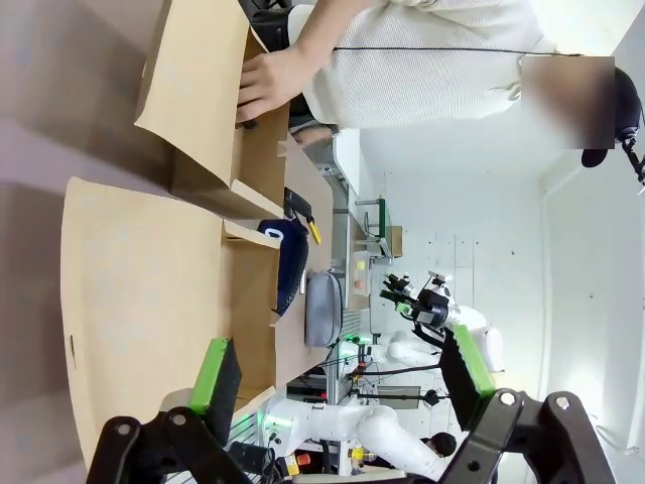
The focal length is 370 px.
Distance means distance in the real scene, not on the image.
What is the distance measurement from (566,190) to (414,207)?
1.558 m

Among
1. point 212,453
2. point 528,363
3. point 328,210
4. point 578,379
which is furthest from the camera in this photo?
point 528,363

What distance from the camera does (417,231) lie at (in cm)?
354.9

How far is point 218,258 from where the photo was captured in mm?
388

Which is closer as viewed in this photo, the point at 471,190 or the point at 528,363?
the point at 528,363

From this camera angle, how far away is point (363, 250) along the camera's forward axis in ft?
7.707

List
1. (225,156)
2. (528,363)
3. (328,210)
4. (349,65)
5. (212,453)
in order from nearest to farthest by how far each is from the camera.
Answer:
1. (212,453)
2. (225,156)
3. (349,65)
4. (328,210)
5. (528,363)

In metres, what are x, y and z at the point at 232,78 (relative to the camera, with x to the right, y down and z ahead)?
(-0.108, -0.203, 0.398)

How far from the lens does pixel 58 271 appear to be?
269mm

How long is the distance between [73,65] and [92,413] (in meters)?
0.305

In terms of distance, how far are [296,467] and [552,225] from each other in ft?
10.923

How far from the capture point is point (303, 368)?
96.3 centimetres

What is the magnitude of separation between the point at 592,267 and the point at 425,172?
1.890 meters

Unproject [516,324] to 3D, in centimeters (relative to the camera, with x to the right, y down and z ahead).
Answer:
(188.1, 74.3, 314.9)

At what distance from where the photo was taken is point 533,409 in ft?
0.297

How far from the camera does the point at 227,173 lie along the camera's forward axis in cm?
39.9

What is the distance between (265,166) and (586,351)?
3.017 meters

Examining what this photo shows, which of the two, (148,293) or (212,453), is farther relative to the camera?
(148,293)

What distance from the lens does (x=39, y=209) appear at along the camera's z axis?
0.246 m

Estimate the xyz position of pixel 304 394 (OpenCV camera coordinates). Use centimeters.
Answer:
(-10.9, 92.2, 216.5)

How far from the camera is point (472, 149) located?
10.052 feet

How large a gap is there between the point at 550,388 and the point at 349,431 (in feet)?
9.485

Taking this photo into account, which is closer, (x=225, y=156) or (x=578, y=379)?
(x=225, y=156)
